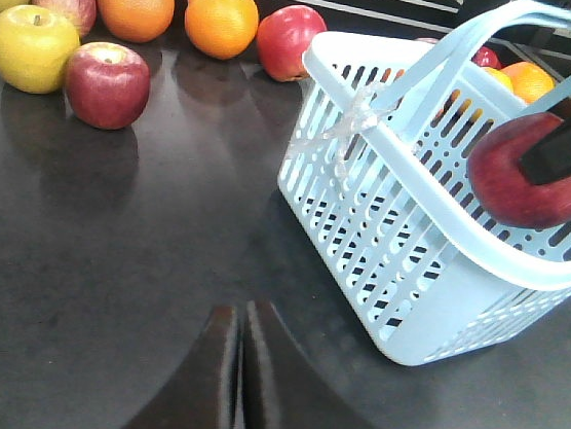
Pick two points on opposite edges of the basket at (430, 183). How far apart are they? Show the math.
Actual span ~ 23.0 cm
Edges: (430, 45), (430, 361)
Span in the image = 361 - 45 = 316 px
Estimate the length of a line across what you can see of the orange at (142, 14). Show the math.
Actual span ~ 8.7 cm
Edges: (101, 14), (173, 14)
Span in the image = 173 - 101 = 72 px
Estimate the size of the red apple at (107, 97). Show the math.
Actual span ~ 8.2 cm
Edges: (107, 42), (107, 129)
Span in the image = 129 - 42 = 87 px
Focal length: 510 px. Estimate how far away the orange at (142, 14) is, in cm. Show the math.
Depth = focal length * actual span / span in the image = 510 * 8.7 / 72 = 61.6 cm
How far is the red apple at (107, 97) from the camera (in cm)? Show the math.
Depth = focal length * actual span / span in the image = 510 * 8.2 / 87 = 48.1 cm
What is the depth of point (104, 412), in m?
0.309
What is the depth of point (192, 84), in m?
0.628
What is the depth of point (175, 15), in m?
0.720
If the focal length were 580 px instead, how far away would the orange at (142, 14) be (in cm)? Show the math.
Depth = focal length * actual span / span in the image = 580 * 8.7 / 72 = 70.1 cm
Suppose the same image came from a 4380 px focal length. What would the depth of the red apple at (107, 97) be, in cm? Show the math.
Depth = focal length * actual span / span in the image = 4380 * 8.2 / 87 = 412.8 cm
